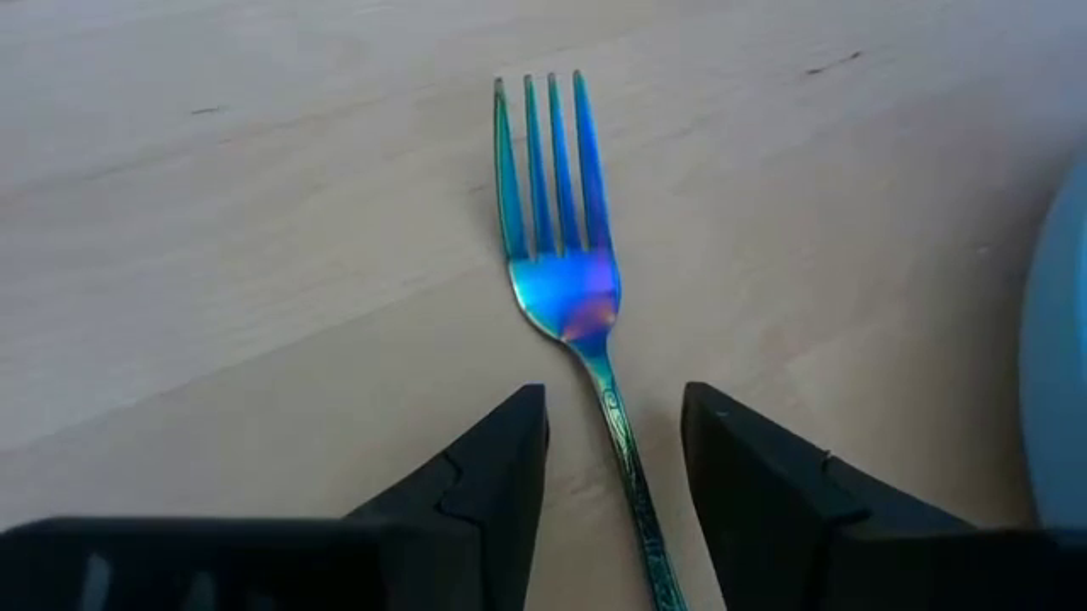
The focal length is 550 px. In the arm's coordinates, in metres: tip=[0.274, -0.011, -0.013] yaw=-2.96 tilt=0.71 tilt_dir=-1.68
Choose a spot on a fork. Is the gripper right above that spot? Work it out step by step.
Fork: at (564, 277)
Going straight down, the gripper lands at: (599, 407)
Gap right in the image ≈ -0.010 m
Gap up in the image ≈ 0.024 m
Image right, in the arm's axes = (cos(yaw), sin(yaw)) = (cos(-2.96), sin(-2.96)) = (-0.984, -0.181)
Image up, in the arm's axes = (-sin(yaw), cos(yaw)) = (0.181, -0.984)
Move = gap right × image right + gap up × image up = -0.010 × (-0.984, -0.181) + 0.024 × (0.181, -0.984) = (0.014, -0.022) m
New position = tip + move = (0.274, -0.011) + (0.014, -0.022) = (0.288, -0.033) m
Distance to move = √(0.014² + (-0.022)²) = 0.026 m
Lined up (within 0.02 m)? 0.026 ≥ 0.02, so no
